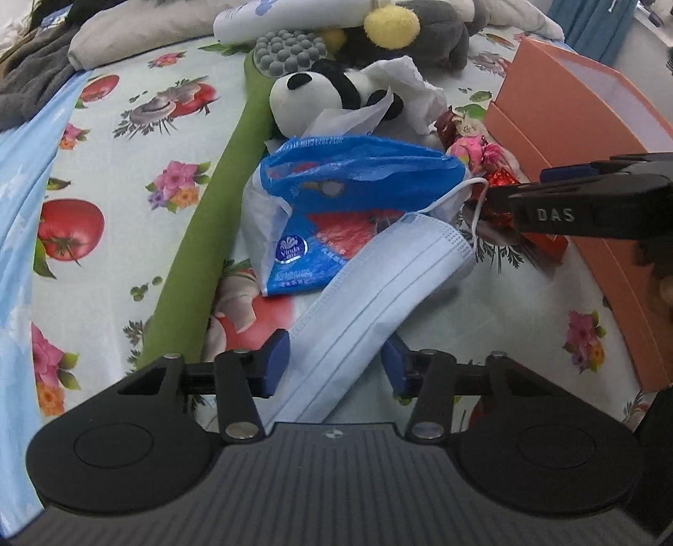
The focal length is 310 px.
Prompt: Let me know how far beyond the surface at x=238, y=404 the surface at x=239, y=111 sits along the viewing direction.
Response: The surface at x=239, y=111 is farther by 0.208 metres.

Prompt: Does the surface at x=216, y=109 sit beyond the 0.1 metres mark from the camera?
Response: yes

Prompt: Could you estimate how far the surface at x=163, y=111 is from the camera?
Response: I'd say 0.273 metres.

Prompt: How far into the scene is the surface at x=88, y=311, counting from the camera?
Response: Around 0.164 metres.

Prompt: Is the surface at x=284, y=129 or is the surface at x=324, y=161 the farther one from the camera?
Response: The surface at x=284, y=129 is farther.

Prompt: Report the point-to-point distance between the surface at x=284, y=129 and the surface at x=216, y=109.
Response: The distance is about 0.106 metres.

